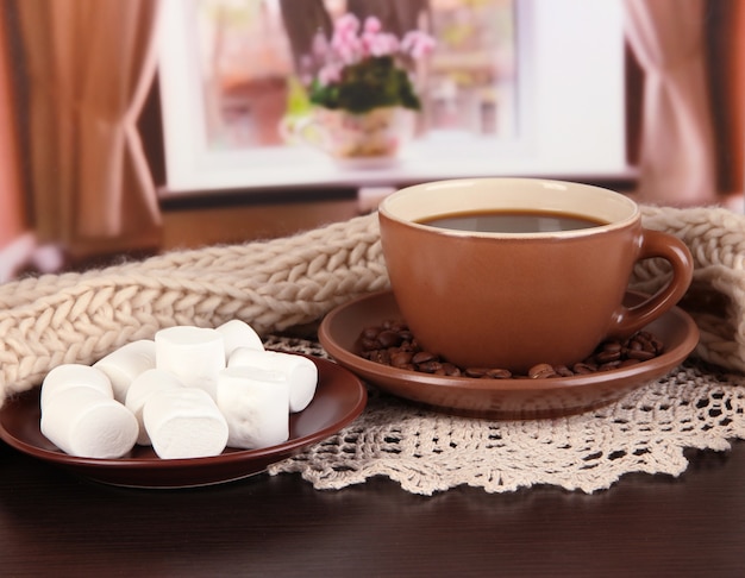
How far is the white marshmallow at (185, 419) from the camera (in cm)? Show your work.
Edges: (143, 424), (227, 424)
True size: about 2.8 cm
Size in pixels = 227 - 143 = 84 px
Focal length: about 1650 px
Distance from the camera = focal length * true size / size in pixels = 1650 * 2.8 / 84 = 55.0 cm
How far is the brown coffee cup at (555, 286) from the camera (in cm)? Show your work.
Edges: (385, 267), (694, 267)
True size: about 11.5 cm
Size in pixels = 694 - 385 = 309 px
Distance from the camera = focal length * true size / size in pixels = 1650 * 11.5 / 309 = 61.4 cm
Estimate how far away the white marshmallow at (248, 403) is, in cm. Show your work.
Edges: (252, 367), (252, 449)
True size: about 2.8 cm
Size in pixels = 449 - 367 = 82 px
Distance from the camera = focal length * true size / size in pixels = 1650 * 2.8 / 82 = 56.3 cm
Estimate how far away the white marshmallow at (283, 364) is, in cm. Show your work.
Edges: (236, 348), (310, 402)
True size: about 3.3 cm
Size in pixels = sqrt((310 - 236)^2 + (402 - 348)^2) = 92 px
Distance from the camera = focal length * true size / size in pixels = 1650 * 3.3 / 92 = 59.2 cm
